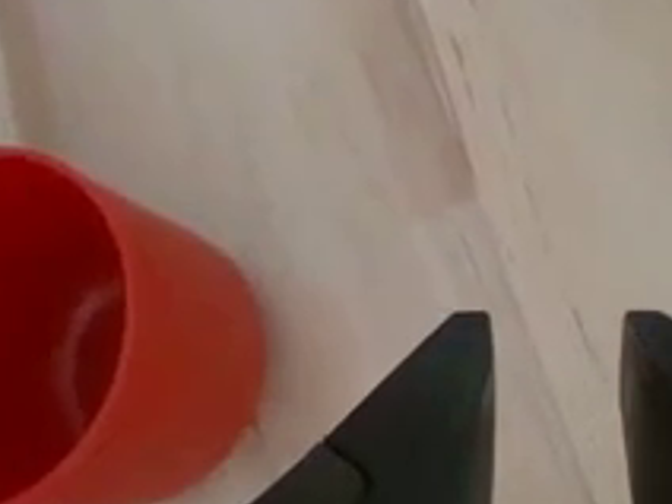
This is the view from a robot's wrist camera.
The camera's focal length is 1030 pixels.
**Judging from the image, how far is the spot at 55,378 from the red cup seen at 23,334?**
2.0cm

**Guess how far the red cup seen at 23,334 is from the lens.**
31.9cm

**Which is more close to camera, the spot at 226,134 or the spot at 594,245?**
the spot at 594,245

